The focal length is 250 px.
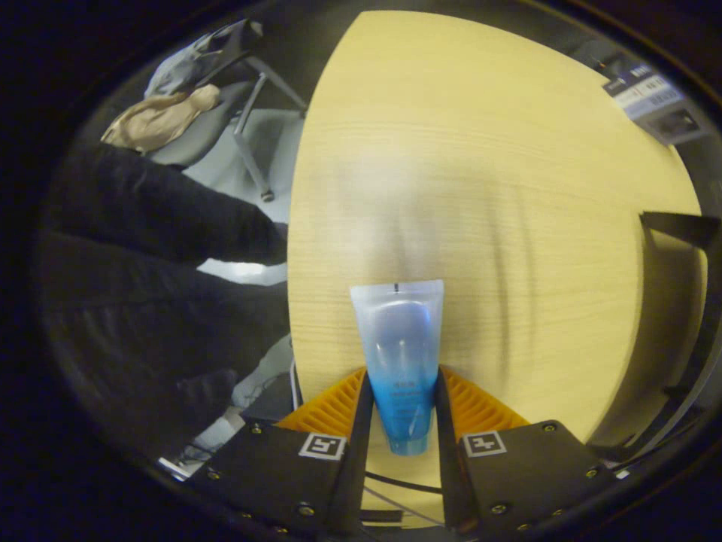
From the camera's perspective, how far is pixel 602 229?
0.121m

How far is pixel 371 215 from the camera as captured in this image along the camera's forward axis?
0.502 ft

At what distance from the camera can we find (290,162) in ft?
2.989

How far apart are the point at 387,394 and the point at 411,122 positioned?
209 mm

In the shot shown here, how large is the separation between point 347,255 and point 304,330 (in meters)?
0.063

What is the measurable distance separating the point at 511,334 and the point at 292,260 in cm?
15.6

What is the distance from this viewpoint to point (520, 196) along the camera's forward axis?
138mm

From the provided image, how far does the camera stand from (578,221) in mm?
127

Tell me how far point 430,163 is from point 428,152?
11mm

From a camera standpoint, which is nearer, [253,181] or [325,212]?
[325,212]

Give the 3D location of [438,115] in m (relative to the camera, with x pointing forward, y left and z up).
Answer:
(0.150, -0.054, 0.142)

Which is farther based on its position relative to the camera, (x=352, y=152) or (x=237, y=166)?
(x=237, y=166)

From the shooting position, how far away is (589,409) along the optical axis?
11.0cm

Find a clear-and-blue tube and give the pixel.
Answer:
(399, 361)

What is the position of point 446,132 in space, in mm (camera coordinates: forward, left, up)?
(149, -58, 121)

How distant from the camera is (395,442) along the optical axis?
0.379 ft

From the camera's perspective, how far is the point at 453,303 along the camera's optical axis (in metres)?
0.144
